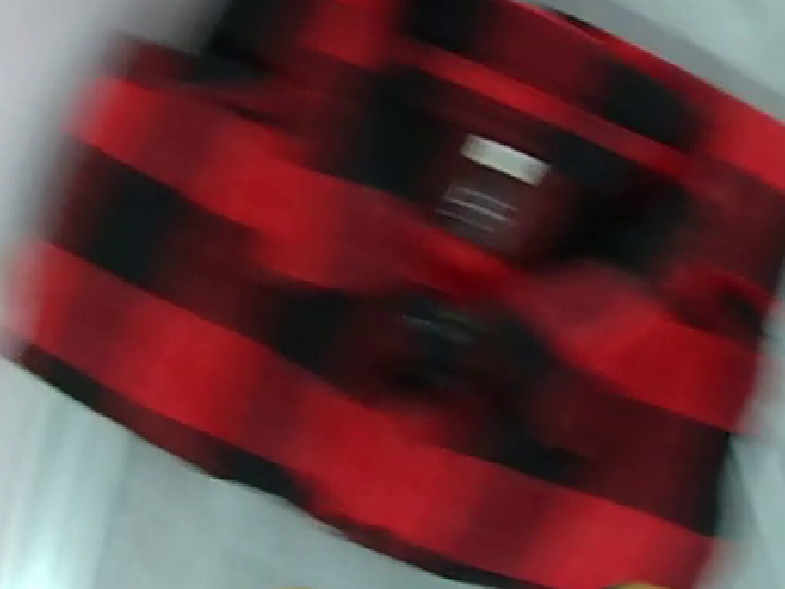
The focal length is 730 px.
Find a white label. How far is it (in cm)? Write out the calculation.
Position in the image: (477, 150)
Opposite edges: (463, 142), (543, 175)
Size in the image = √((543 - 463)² + (175 - 142)²) = 87 px
Physical size ≈ 2.9 cm
Distance = focal length × physical size / size in the image = 730 × 2.9 / 87 = 24.3 cm
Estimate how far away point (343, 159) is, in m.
0.243
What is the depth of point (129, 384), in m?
0.223
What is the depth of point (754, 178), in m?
0.251
